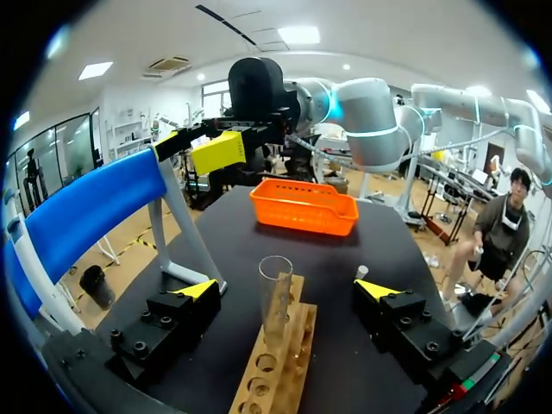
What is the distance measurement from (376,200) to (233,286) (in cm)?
234.3

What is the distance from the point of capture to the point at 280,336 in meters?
0.16

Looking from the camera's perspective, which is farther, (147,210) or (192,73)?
(192,73)

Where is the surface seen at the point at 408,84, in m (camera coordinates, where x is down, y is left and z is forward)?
(-3.352, -3.131, 2.921)

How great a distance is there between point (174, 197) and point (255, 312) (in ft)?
0.75

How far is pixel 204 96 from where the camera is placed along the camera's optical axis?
490.9 centimetres

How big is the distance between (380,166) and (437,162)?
4795 mm

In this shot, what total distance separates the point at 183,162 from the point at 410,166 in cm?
294.0

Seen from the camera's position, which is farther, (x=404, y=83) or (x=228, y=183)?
(x=404, y=83)

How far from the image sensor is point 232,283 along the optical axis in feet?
1.11

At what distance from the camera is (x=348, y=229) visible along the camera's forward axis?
1.544ft

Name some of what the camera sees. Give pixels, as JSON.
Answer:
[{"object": "glass test tube", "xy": [273, 297]}]

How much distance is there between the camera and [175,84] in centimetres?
360.6

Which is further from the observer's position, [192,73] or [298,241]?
[192,73]

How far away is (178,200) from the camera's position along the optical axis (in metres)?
0.23

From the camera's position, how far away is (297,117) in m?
0.24

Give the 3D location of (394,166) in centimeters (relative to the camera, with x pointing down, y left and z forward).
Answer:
(-8.9, -19.9, 28.2)

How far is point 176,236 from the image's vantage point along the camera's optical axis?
0.45 m
